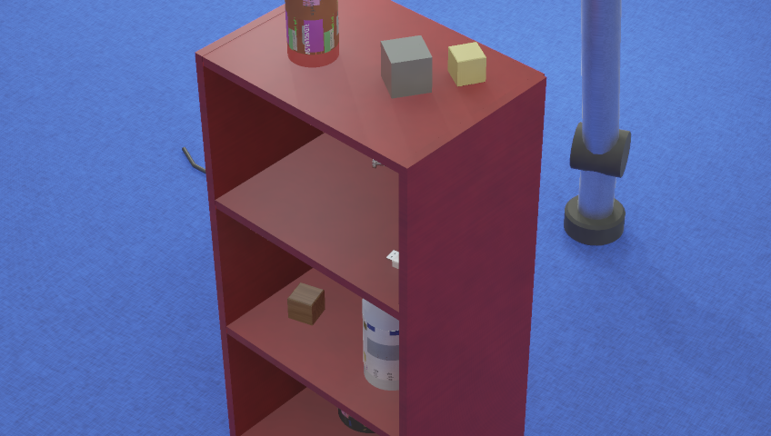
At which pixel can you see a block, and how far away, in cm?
(305, 303), 188.2 cm

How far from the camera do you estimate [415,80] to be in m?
1.608

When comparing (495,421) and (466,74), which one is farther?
(495,421)

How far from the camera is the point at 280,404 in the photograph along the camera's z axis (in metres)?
2.052

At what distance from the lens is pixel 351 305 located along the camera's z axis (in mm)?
1925

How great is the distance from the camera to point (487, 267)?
5.628ft

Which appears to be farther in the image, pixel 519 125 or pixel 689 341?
pixel 689 341

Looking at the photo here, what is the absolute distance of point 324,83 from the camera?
163.6cm

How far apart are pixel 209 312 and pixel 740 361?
0.684 meters

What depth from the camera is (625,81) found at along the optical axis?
2.619 meters

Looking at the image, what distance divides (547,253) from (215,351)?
1.566ft

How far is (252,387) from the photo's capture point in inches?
78.35

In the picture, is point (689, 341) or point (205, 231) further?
point (205, 231)

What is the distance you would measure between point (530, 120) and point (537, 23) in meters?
1.128

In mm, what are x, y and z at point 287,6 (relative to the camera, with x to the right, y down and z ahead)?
(-94, -204, 1628)

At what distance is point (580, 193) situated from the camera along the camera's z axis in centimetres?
228.7

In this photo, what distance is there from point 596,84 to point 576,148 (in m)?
0.143

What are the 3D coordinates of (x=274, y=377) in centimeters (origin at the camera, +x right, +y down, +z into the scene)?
(-13.3, 19.1, 201.6)
